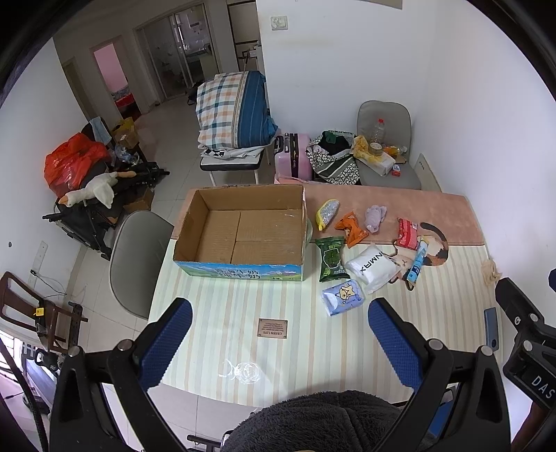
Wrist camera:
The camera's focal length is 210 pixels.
Need to know the nearer one: the table @ column 312, row 354 or the red packet @ column 406, row 234. Answer: the table
dist the white packet @ column 373, row 267 to the small brown label @ column 272, row 328? Answer: about 297mm
delta depth the lilac plush @ column 376, row 217 vs the point @ column 343, row 296? Answer: about 100mm
Ranking the pink suitcase @ column 293, row 156 and the orange packet @ column 351, row 228 by distance from the camera, which comes out farther? Answer: the pink suitcase
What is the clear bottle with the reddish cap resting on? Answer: A grey chair
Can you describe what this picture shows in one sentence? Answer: A high view of a room shows a table with an open, empty box and several small colourful packets and objects on it, surrounded by chairs and household items, with dark gripper parts along the edges.
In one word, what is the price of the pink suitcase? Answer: Unknown
